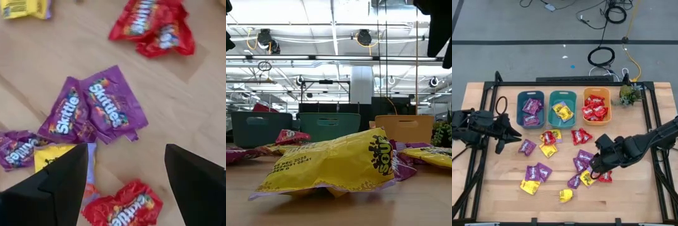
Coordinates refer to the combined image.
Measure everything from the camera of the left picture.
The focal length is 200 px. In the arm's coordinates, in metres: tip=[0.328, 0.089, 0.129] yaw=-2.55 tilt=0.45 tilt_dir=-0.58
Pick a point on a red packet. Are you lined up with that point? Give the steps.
Red packet: pixel (122, 207)
Going straight down, the gripper lands at: (136, 136)
Gap right in the picture ≈ -0.016 m
Gap up in the picture ≈ -0.079 m
Picture right, in the arm's axes = (cos(yaw), sin(yaw)) = (cos(-2.55), sin(-2.55)) = (-0.830, -0.558)
Picture up, in the arm's axes = (-sin(yaw), cos(yaw)) = (0.558, -0.830)
Move = gap right · picture right + gap up · picture up = -0.016 · (-0.830, -0.558) + (-0.079) · (0.558, -0.830) = (-0.031, 0.074) m
New position = tip + move = (0.328, 0.089) + (-0.031, 0.074) = (0.297, 0.163) m
Distance to move = √((-0.031)² + 0.074²) = 0.080 m
Lined up (within 0.02 m)? 0.080 ≥ 0.02, so no
